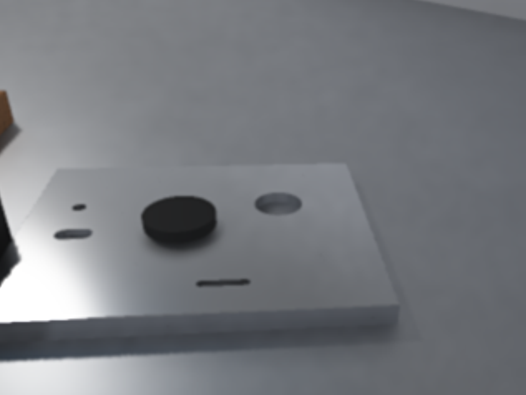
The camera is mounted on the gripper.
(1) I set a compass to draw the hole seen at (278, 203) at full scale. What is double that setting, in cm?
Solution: 2.7
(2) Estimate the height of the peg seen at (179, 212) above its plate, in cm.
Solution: 0.7
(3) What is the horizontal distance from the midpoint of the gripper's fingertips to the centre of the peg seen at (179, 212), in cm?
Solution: 18.3
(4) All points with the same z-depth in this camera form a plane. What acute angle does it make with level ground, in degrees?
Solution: 62
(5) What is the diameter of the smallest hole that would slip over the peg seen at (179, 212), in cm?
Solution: 3.8
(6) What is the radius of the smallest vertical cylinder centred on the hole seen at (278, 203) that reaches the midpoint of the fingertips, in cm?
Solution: 19.5
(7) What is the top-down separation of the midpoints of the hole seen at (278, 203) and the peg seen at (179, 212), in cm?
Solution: 5.6
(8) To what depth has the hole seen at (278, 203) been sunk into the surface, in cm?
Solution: 0.6
